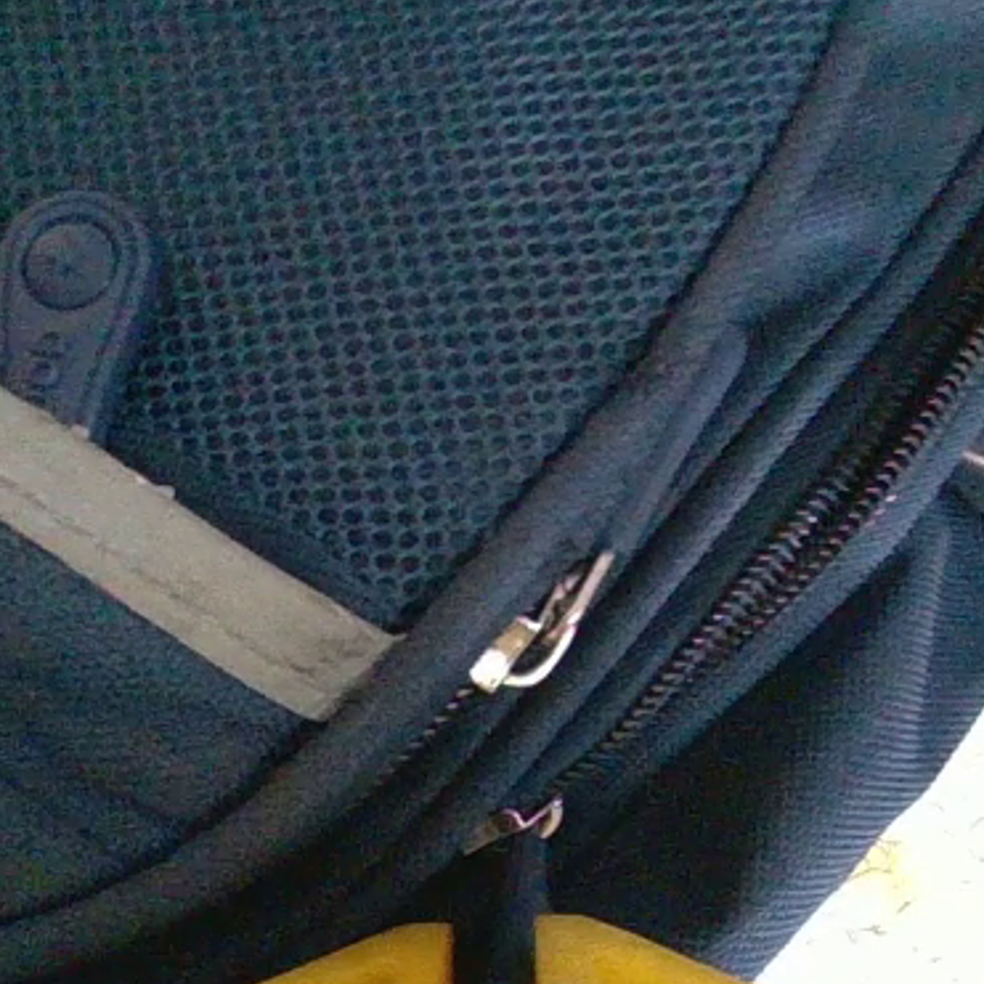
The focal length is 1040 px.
To widen the gap from the navy fabric backpack located at (645, 595), which vertical direction should the gripper move in the picture?

down

In terms of horizontal position, is the navy fabric backpack located at (645, 595) to the right of the gripper? True or false?

true

Would the fingertips undershoot the level of the navy fabric backpack located at (645, 595) were the gripper moved 2 inches forward along its axis? True or false?

false

